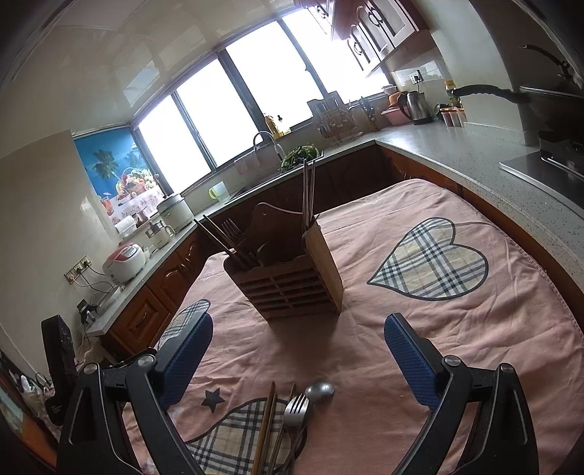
Range to pixel (438, 175) (meters)? -> About 0.533 m.
Where along the depth axis is pixel (232, 370), counting from the camera (meters)? -> About 0.320 m.
What's the 3D distance pixel (438, 175) to pixel (341, 403) (meters)? -> About 0.625 m.
